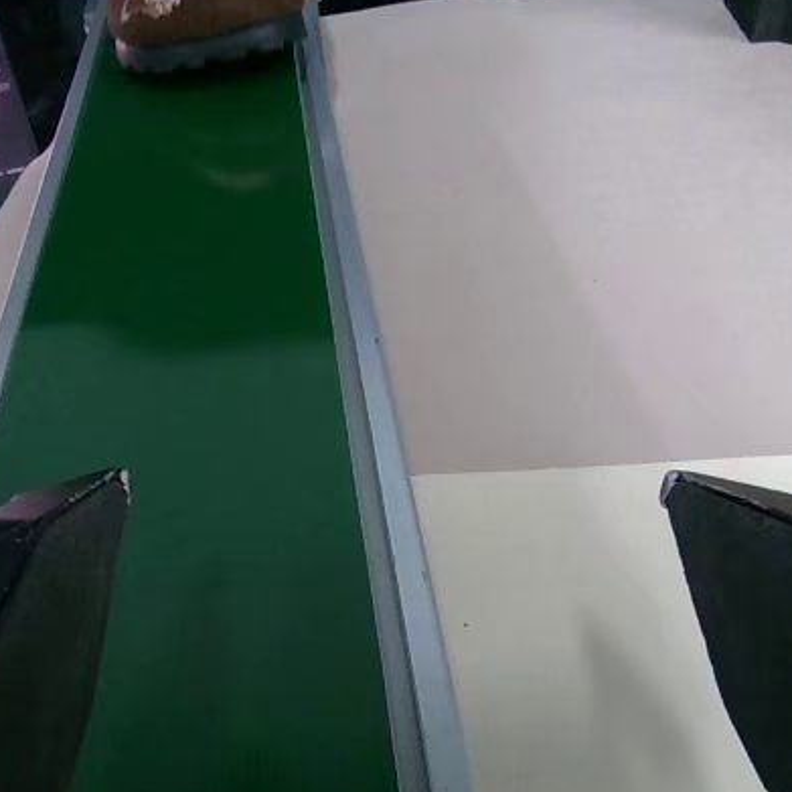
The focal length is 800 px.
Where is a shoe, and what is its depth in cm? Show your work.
Location: (203, 7)
Edges: (108, 22), (296, 22)
Span in pixels = 296 - 108 = 188 px
Real span ≈ 7.3 cm
Distance = focal length × real span / span in pixels = 800 × 7.3 / 188 = 31.1 cm
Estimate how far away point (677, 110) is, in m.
0.355
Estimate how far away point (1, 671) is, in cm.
6.5
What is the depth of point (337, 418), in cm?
16.6
